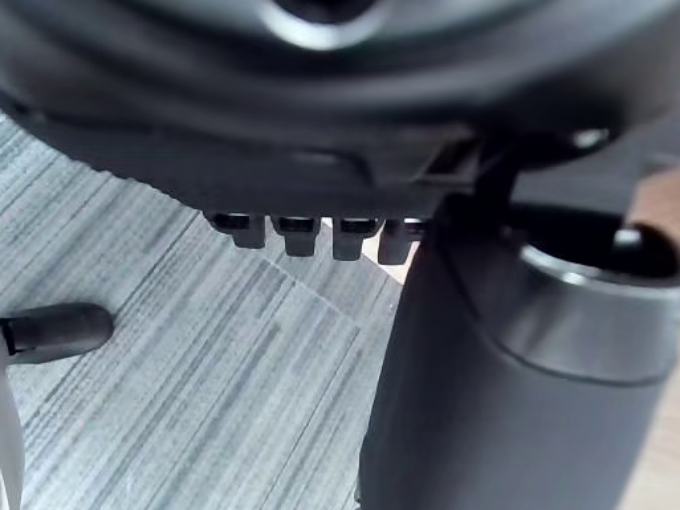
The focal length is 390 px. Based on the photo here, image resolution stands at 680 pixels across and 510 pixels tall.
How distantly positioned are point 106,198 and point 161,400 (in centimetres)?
28.2

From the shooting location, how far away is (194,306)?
54.7 centimetres

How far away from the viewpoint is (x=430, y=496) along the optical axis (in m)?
0.055

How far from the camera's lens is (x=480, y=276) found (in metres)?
0.051

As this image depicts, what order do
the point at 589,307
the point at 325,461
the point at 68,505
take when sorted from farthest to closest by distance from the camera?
the point at 325,461, the point at 68,505, the point at 589,307

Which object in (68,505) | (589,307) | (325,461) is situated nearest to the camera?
(589,307)

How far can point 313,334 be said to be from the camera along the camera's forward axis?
0.611 meters

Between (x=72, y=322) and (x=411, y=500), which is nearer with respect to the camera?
(x=411, y=500)

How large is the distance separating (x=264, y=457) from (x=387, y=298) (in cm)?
32.1

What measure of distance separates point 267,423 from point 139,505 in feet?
0.608

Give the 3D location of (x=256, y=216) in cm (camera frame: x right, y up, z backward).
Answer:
(-2.1, 1.0, -10.0)

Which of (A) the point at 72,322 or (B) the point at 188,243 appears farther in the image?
(B) the point at 188,243

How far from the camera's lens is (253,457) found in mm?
534

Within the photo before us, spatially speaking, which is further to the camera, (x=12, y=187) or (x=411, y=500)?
(x=12, y=187)

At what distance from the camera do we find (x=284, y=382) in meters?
0.574

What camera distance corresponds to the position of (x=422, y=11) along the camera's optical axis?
4.0cm

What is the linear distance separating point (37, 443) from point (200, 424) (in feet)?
0.611

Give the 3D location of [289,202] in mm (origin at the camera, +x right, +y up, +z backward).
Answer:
(-10, 10, -75)

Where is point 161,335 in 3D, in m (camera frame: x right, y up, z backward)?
(-0.244, -0.110, -0.522)

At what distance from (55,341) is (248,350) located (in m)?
0.235

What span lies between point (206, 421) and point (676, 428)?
0.541 m

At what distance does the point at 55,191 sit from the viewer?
20.05 inches

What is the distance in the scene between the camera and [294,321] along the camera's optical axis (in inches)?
23.74
